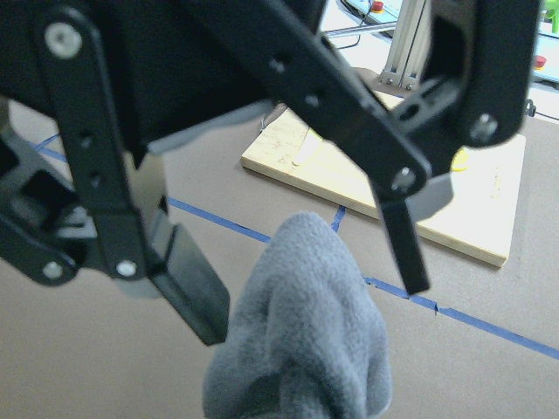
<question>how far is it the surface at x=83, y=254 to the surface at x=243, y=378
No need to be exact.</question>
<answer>8 cm.</answer>
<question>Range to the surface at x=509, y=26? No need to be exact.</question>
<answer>7 cm.</answer>
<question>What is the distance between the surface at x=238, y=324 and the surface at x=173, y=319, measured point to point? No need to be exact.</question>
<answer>24 cm.</answer>
